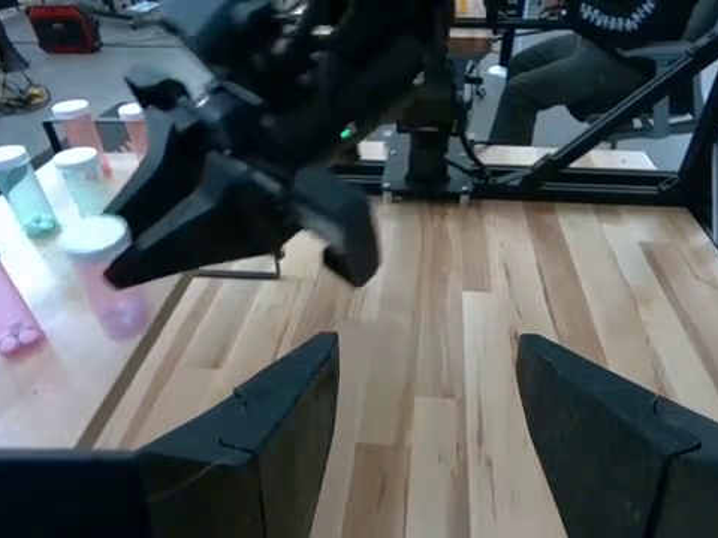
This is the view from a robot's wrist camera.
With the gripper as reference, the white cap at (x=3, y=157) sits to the left.
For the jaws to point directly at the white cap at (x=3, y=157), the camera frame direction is up.
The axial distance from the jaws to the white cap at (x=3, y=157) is 24 centimeters.
